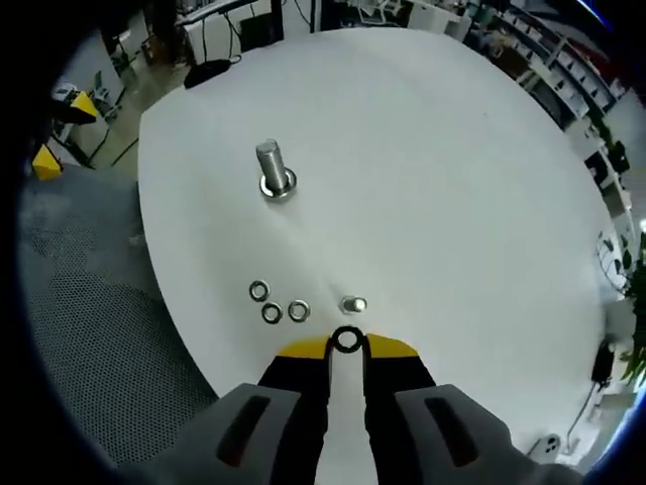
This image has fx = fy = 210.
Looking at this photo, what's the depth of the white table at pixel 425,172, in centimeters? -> Close to 23.0 cm.
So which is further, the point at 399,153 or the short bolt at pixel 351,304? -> The point at 399,153 is further.
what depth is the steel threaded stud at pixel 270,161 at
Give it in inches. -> Estimated at 6.1 in.
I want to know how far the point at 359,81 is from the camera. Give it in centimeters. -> Approximately 28.5 cm.
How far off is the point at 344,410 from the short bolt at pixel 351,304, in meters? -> That's roughly 0.104 m.
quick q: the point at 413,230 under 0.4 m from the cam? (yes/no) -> Yes
